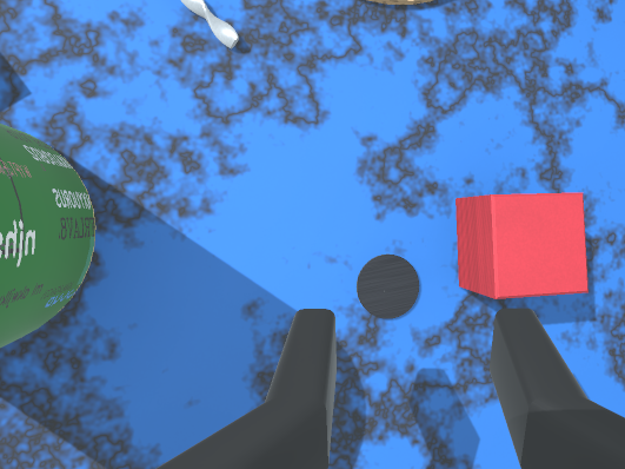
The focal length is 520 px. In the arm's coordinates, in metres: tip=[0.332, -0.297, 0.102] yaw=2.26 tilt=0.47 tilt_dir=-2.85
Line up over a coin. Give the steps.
Coin: at (387, 286)
Where the gripper would land: (361, 299)
Offset right in the image ≈ 0.009 m
Offset up in the image ≈ 0.004 m
Image right, in the arm's axes = (cos(yaw), sin(yaw)) = (cos(2.26), sin(2.26)) = (-0.636, 0.772)
Image up, in the arm's axes = (-sin(yaw), cos(yaw)) = (-0.772, -0.636)
Move = offset right · image right + offset up · image up = 0.009 · (-0.636, 0.772) + 0.004 · (-0.772, -0.636) = (-0.009, 0.004) m
New position = tip + move = (0.332, -0.297) + (-0.009, 0.004) = (0.323, -0.293) m
Length of the move = √((-0.009)² + 0.004²) = 0.010 m
Already lined up (within 0.02 m)? 0.010 < 0.02, so yes
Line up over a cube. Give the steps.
Cube: at (522, 244)
Where the gripper would land: (361, 299)
Offset right in the image ≈ 0.044 m
Offset up in the image ≈ 0.020 m
Image right, in the arm's axes = (cos(yaw), sin(yaw)) = (cos(2.26), sin(2.26)) = (-0.636, 0.772)
Image up, in the arm's axes = (-sin(yaw), cos(yaw)) = (-0.772, -0.636)
Move = offset right · image right + offset up · image up = 0.044 · (-0.636, 0.772) + 0.020 · (-0.772, -0.636) = (-0.043, 0.021) m
New position = tip + move = (0.332, -0.297) + (-0.043, 0.021) = (0.289, -0.276) m
Length of the move = √((-0.043)² + 0.021²) = 0.048 m
Already lined up (within 0.02 m)? 0.048 ≥ 0.02, so no
